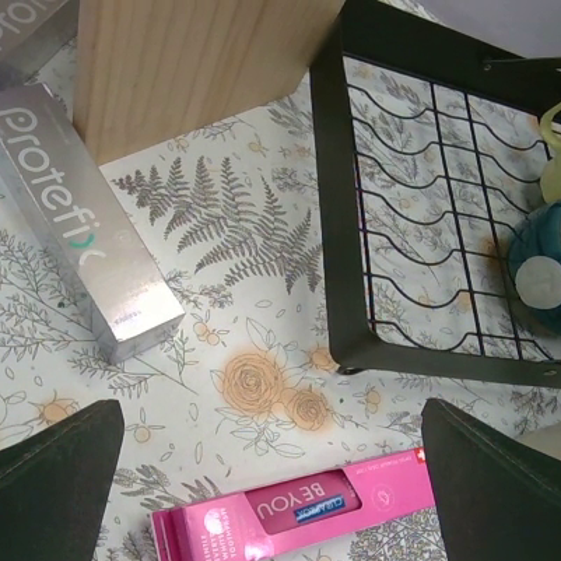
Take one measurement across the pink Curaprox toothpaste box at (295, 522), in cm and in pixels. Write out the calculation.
Actual span ~ 3.7 cm
Edge pixels: (285, 481), (301, 547)
Apparent span = sqrt((301 - 285)**2 + (547 - 481)**2) = 68 px
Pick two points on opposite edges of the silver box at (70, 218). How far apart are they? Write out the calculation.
Actual span ~ 4.9 cm
Edge pixels: (40, 237), (113, 193)
Apparent span = sqrt((113 - 40)**2 + (237 - 193)**2) = 85 px
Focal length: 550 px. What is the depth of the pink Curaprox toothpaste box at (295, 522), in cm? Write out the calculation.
Depth = focal length * actual span / apparent span = 550 * 3.7 / 68 = 29.9 cm
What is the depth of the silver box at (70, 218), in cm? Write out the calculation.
Depth = focal length * actual span / apparent span = 550 * 4.9 / 85 = 31.7 cm
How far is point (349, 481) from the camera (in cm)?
32.0
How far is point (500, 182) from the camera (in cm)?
48.7
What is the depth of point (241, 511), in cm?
29.0
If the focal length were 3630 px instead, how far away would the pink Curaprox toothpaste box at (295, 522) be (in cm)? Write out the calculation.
Depth = focal length * actual span / apparent span = 3630 * 3.7 / 68 = 197.5 cm
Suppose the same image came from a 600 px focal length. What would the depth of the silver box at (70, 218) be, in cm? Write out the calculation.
Depth = focal length * actual span / apparent span = 600 * 4.9 / 85 = 34.6 cm
